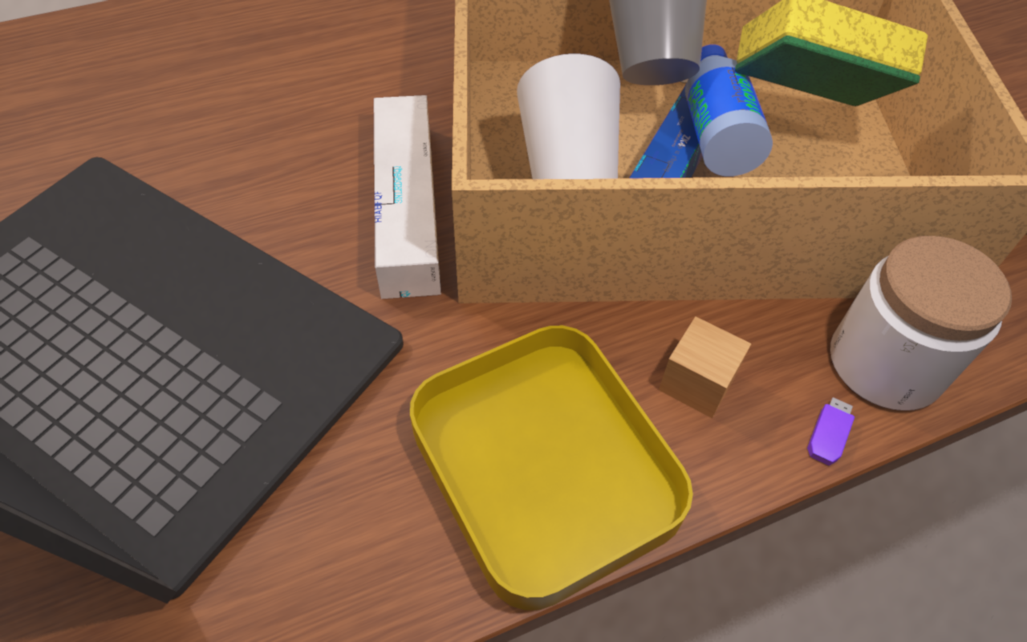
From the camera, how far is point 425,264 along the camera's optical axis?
1.872 ft

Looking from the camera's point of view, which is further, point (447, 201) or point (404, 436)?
point (447, 201)

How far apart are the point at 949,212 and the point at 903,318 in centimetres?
9.9

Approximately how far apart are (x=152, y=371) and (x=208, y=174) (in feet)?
0.675

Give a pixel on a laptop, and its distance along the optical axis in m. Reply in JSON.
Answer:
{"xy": [158, 377], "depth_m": 0.540}

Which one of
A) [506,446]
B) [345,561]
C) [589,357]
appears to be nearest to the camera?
[345,561]

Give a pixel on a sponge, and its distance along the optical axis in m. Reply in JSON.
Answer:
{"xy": [830, 51], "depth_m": 0.549}

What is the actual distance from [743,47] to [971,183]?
192 mm

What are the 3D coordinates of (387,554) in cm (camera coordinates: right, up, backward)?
(-7.8, -14.4, -48.5)

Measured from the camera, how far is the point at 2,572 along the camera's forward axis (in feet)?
1.555

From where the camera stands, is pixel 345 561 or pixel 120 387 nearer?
pixel 345 561

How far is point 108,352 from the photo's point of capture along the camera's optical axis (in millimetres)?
552

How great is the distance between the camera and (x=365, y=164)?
68.3cm

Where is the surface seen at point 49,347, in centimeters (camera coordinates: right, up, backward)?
(-32.6, -1.8, -55.2)

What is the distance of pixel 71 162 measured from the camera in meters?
0.677

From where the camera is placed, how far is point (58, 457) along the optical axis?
19.83 inches

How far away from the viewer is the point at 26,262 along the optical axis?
0.597m

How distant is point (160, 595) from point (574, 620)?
0.771 m

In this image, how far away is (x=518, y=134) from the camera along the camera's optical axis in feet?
2.312
